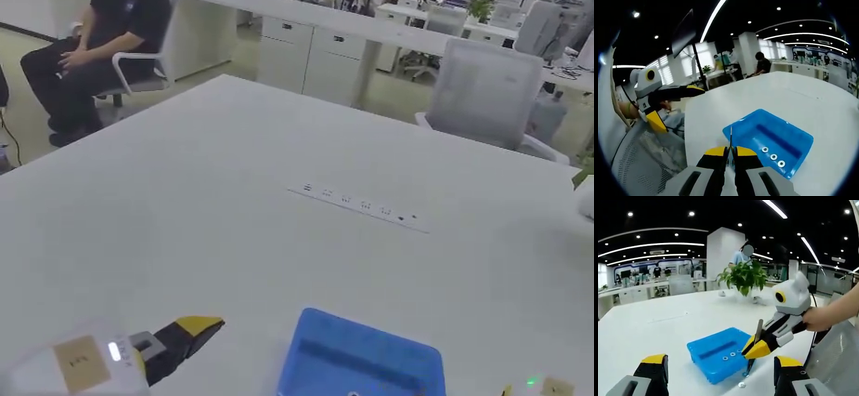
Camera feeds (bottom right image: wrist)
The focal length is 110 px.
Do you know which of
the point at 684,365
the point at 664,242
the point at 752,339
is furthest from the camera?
the point at 664,242

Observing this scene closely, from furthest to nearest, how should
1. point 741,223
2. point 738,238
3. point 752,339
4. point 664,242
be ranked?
1. point 664,242
2. point 738,238
3. point 741,223
4. point 752,339

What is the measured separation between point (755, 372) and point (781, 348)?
0.477ft

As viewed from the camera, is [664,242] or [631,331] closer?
[631,331]

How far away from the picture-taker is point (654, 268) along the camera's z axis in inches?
173.65

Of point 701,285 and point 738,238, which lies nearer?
point 738,238

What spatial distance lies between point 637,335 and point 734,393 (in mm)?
424

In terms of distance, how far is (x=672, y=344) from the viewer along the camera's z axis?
0.309 meters

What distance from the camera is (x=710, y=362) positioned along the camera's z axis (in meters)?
0.251

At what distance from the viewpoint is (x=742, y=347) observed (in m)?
0.318

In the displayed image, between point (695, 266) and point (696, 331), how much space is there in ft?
16.654

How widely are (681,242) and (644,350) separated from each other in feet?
17.492

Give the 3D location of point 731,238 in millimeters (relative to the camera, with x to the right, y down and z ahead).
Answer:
(120, -2026, 3347)

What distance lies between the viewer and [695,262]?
5003 mm

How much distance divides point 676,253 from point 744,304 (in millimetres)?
5361

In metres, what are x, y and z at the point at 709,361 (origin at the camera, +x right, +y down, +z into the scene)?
(-0.050, 0.169, 0.254)

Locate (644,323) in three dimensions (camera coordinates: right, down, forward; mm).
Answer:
(-425, 125, 423)

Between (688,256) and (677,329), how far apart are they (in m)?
5.421

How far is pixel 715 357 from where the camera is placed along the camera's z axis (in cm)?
27.3

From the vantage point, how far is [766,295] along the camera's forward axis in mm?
1163

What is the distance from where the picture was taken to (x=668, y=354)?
0.853 feet

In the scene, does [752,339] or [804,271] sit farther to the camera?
[804,271]

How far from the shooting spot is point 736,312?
0.642m
